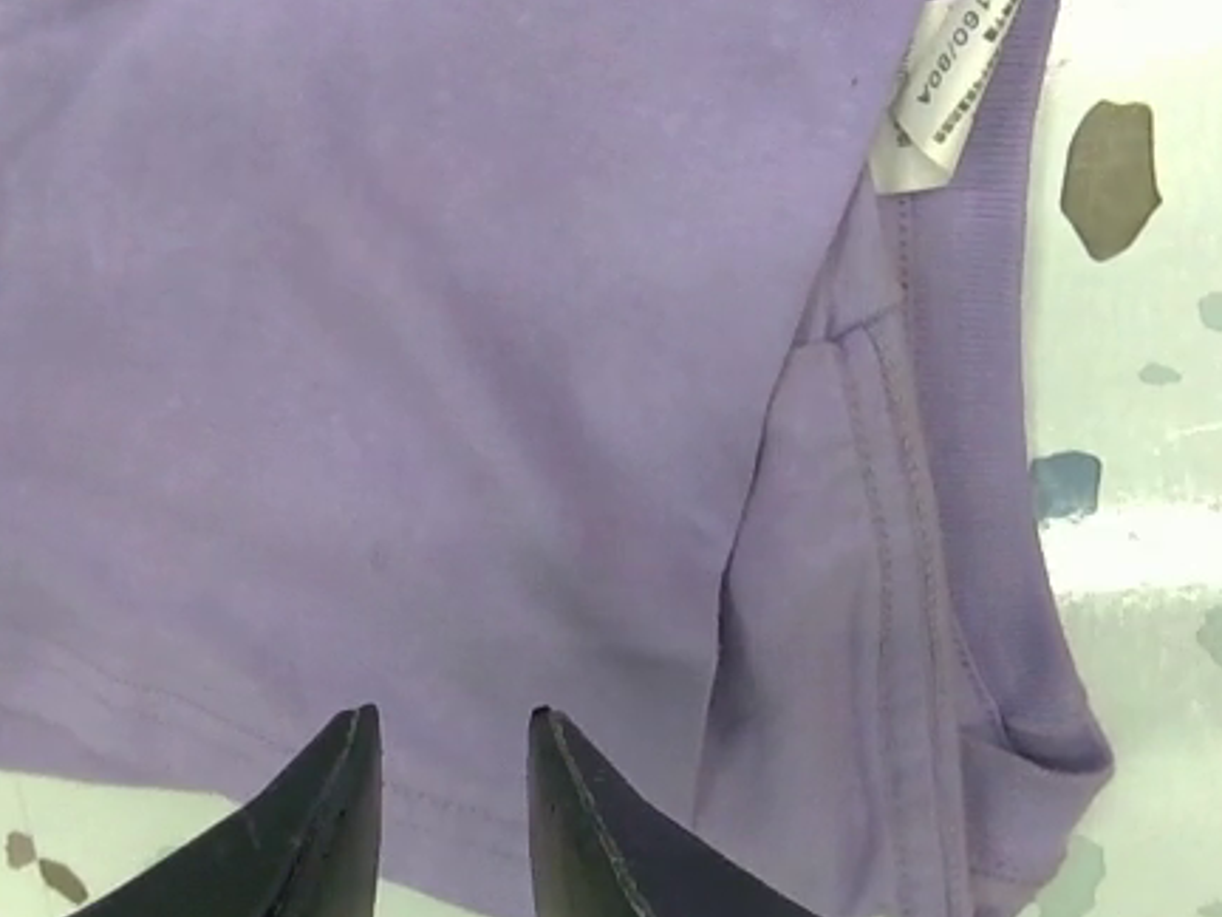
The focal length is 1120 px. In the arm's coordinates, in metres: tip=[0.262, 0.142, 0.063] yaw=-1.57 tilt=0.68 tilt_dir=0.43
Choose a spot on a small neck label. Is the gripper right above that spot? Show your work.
Small neck label: at (951, 60)
Where the gripper would land: (550, 628)
Offset right in the image: about 0.057 m
Offset up in the image: about 0.088 m
Image right, in the arm's axes = (cos(yaw), sin(yaw)) = (cos(-1.57), sin(-1.57)) = (0.001, -1.000)
Image up, in the arm's axes = (-sin(yaw), cos(yaw)) = (1.000, 0.001)
Move = offset right * image right + offset up * image up = 0.057 * (0.001, -1.000) + 0.088 * (1.000, 0.001) = (0.088, -0.057) m
Goal = tip + move = (0.262, 0.142) + (0.088, -0.057) = (0.350, 0.085) m
Length of the move = sqrt(0.088^2 + (-0.057)^2) = 0.105 m
Lined up (within 0.02 m)? 0.105 >= 0.02, so no
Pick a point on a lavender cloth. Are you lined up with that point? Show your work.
Lavender cloth: at (272, 318)
Where the gripper would land: (550, 628)
Offset right in the image: about -0.050 m
Offset up in the image: about 0.054 m
Image right, in the arm's axes = (cos(yaw), sin(yaw)) = (cos(-1.57), sin(-1.57)) = (0.001, -1.000)
Image up, in the arm's axes = (-sin(yaw), cos(yaw)) = (1.000, 0.001)
Move = offset right * image right + offset up * image up = -0.050 * (0.001, -1.000) + 0.054 * (1.000, 0.001) = (0.054, 0.050) m
Goal = tip + move = (0.262, 0.142) + (0.054, 0.050) = (0.316, 0.192) m
Length of the move = sqrt(0.054^2 + 0.050^2) = 0.074 m
Lined up (within 0.02 m)? 0.074 >= 0.02, so no
